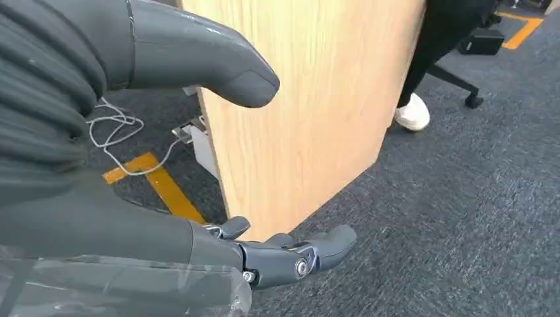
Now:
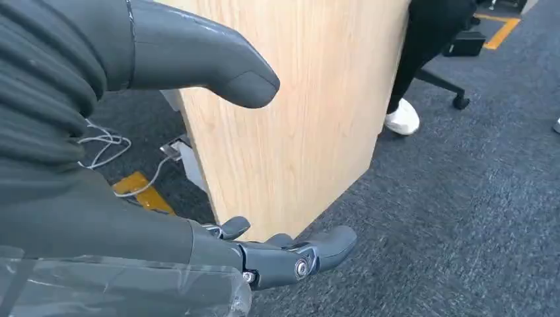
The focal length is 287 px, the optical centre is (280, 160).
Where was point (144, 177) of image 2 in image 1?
[155, 158]
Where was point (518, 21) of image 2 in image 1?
[541, 21]
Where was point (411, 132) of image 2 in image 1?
[420, 128]
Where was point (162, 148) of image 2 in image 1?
[173, 130]
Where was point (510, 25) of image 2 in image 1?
[532, 25]
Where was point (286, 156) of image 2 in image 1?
[295, 142]
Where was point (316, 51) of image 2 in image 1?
[330, 39]
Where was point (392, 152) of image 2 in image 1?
[401, 146]
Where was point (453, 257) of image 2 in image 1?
[453, 253]
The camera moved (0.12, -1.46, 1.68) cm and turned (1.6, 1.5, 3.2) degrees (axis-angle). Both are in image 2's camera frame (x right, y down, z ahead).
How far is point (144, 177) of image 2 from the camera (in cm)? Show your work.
In image 1: (155, 158)
Lens distortion: small
Corrected for the turn = (155, 158) rotated by (-1.6, -1.5, -3.2) degrees = (146, 173)
Disparity in y = 173 - 177 = -4 px, too small to triangulate
Depth by eye ~ 105.8 cm
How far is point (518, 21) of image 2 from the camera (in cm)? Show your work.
In image 1: (541, 21)
Lens distortion: small
Corrected for the turn = (541, 21) rotated by (-1.6, -1.5, -3.2) degrees = (517, 20)
Disparity in x = 517 - 518 = -1 px, too small to triangulate
Depth by eye ~ 226.2 cm
